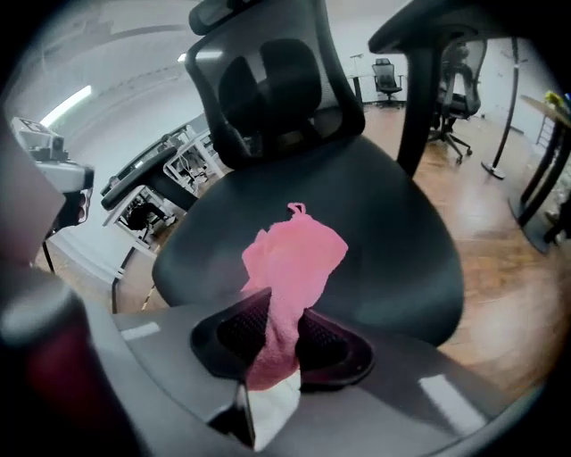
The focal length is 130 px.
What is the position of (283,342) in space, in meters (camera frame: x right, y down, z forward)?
(-0.002, 0.087, 0.083)

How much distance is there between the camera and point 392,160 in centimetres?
17.4

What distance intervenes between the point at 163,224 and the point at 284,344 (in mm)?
2764

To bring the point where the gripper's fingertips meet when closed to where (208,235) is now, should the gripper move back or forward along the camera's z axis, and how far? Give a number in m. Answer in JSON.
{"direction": "forward", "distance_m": 0.121}

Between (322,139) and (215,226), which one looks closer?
(215,226)

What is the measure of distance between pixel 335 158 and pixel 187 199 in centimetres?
40.7

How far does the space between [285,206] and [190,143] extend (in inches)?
73.54

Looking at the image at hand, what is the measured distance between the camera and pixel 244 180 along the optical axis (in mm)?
342

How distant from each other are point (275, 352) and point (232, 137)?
1.680ft

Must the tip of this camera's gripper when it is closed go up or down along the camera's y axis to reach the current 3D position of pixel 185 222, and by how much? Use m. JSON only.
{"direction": "up", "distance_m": 0.064}

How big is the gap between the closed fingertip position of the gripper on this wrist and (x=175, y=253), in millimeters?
256

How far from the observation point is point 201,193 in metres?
1.96

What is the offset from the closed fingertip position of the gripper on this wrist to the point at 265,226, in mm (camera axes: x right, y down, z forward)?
(-21, -54, 80)

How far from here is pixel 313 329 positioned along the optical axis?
0.238ft

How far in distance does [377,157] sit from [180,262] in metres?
0.40

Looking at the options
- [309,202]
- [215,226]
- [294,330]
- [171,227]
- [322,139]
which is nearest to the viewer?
[294,330]

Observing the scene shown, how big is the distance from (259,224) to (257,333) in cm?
14.1

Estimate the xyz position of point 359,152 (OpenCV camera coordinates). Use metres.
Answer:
(0.145, -0.146, 0.223)

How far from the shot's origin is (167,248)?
0.844ft

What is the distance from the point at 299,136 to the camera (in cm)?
34.8

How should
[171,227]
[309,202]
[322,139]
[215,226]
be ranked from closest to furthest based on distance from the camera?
[309,202] → [215,226] → [322,139] → [171,227]

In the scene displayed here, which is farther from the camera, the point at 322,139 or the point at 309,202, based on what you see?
the point at 322,139

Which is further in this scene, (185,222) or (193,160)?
(193,160)

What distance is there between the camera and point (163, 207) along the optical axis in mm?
1880

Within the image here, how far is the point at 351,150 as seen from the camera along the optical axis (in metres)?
0.24

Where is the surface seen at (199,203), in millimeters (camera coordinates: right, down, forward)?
(-243, -67, 339)

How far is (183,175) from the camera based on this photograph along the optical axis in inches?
85.91
